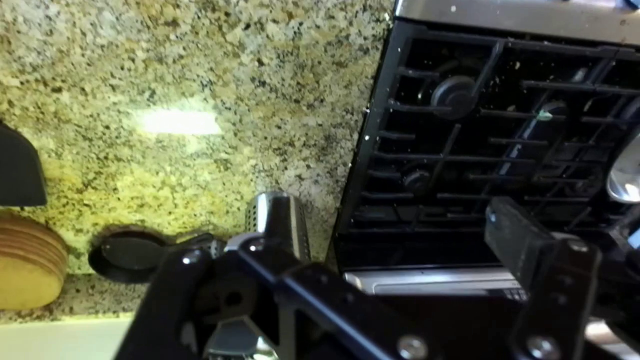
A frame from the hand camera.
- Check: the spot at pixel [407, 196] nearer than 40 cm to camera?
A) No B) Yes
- A
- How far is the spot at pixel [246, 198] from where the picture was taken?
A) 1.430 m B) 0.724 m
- B
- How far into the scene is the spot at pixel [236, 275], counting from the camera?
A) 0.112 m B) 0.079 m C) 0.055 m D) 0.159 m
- A
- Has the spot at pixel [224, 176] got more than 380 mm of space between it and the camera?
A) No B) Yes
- B
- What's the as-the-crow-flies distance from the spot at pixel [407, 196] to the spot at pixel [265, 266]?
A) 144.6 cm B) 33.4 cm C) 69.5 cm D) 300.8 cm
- C
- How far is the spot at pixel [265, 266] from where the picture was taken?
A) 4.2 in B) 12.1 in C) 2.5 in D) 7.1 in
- A
